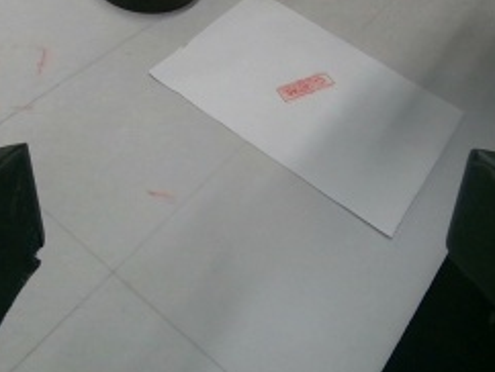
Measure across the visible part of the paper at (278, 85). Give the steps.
Real size ≈ 14.8 cm
Edges: (196, 36), (426, 174)
Size in pixels = √((426 - 196)² + (174 - 36)²) = 268 px
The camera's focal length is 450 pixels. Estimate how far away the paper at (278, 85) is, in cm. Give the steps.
Distance from the camera = focal length × real size / size in pixels = 450 × 14.8 / 268 = 24.9 cm
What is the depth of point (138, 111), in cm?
22.4
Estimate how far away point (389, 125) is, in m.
0.24
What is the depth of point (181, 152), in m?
0.22
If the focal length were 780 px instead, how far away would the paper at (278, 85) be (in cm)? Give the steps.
Distance from the camera = focal length × real size / size in pixels = 780 × 14.8 / 268 = 43.1 cm
